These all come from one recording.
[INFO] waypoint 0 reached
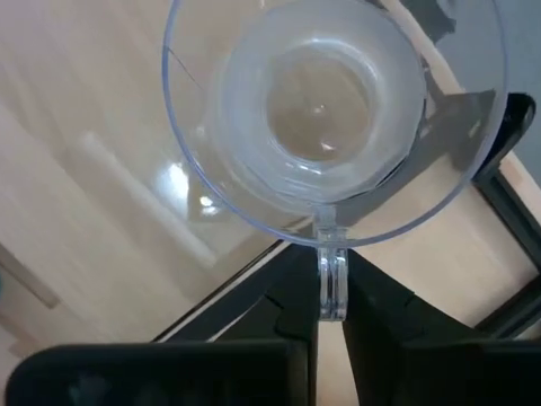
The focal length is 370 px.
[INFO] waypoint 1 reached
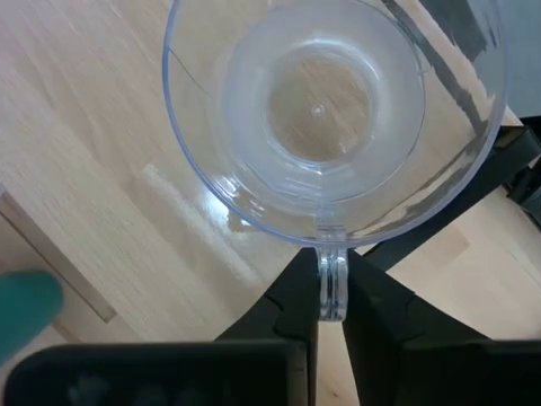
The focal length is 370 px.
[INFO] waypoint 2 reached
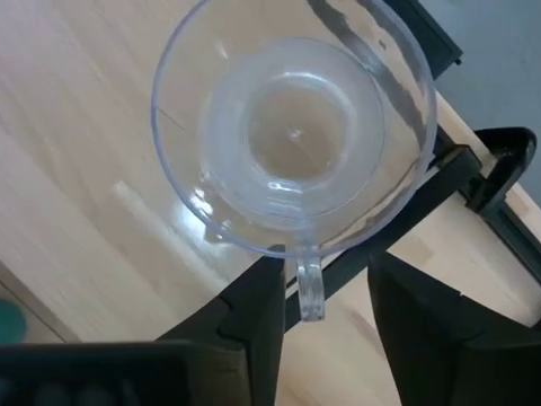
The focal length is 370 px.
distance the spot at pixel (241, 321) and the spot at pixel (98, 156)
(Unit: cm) 15.0 cm
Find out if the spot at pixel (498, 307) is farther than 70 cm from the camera no
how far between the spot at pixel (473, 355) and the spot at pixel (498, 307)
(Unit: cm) 32.8 cm
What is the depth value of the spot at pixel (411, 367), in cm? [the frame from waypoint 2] 7.6 cm
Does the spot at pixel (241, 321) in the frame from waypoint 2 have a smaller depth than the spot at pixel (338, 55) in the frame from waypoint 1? yes
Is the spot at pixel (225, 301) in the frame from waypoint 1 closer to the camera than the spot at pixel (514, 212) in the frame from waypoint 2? yes
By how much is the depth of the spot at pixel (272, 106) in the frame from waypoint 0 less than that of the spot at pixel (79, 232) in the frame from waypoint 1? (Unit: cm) 3.3 cm
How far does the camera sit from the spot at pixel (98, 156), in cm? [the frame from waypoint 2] 18.4 cm
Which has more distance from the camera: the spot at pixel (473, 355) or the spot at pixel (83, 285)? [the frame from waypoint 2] the spot at pixel (83, 285)
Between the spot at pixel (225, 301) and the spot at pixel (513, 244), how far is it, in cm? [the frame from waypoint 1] 25.7 cm
